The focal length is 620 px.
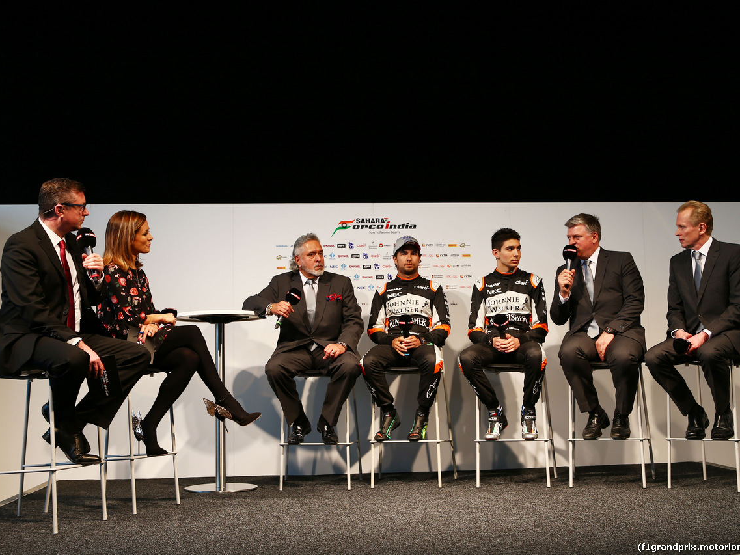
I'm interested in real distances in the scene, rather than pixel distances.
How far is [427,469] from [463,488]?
1002 mm

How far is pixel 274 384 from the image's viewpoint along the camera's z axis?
368 cm

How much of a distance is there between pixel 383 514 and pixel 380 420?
3.82ft

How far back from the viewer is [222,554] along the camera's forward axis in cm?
204

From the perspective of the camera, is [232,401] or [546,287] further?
[546,287]

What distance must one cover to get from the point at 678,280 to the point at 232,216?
117 inches

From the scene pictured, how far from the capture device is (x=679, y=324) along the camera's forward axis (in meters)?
3.52

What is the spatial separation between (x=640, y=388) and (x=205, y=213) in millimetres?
3229

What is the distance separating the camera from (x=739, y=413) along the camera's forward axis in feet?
14.7

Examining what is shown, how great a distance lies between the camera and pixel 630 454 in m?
4.41

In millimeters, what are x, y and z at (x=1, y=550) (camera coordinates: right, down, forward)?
(-1285, 952, 2181)

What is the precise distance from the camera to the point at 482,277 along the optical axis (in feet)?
13.6

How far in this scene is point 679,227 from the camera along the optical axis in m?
3.57

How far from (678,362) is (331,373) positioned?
1.97 m

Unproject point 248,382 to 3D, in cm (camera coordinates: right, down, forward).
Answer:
(-85, 74, 439)

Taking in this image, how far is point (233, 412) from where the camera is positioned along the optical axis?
132 inches

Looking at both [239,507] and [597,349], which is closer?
[239,507]

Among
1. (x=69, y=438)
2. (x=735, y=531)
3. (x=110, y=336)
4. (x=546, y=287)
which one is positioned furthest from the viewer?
(x=546, y=287)

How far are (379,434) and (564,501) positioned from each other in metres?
1.15

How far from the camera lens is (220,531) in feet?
7.75

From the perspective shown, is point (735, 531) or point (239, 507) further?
point (239, 507)

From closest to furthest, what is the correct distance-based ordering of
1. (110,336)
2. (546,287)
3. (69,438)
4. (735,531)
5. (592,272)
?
1. (735,531)
2. (69,438)
3. (110,336)
4. (592,272)
5. (546,287)

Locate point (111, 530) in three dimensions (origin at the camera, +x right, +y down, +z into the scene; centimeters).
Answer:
(-101, 99, 243)
